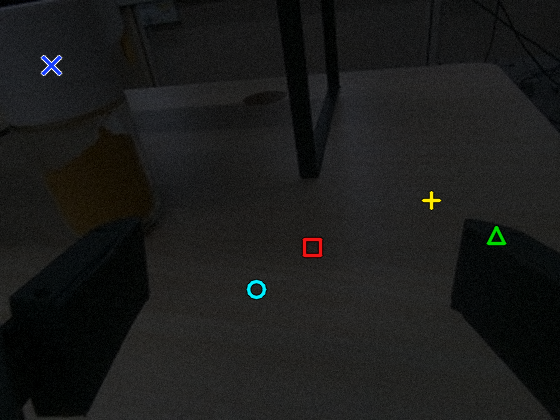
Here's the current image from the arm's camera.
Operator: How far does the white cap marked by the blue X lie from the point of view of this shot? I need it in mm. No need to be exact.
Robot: Roughly 202 mm from the viewpoint.
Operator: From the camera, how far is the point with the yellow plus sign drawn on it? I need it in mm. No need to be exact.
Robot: Around 274 mm.
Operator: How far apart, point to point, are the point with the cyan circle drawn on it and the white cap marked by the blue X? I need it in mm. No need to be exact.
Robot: Around 169 mm.
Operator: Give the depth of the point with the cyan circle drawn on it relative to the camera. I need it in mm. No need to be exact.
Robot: Somewhere near 220 mm.
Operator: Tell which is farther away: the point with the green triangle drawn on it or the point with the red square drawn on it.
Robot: the point with the red square drawn on it
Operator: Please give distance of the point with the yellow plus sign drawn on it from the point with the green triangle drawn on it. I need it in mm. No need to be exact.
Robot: 198 mm or so.
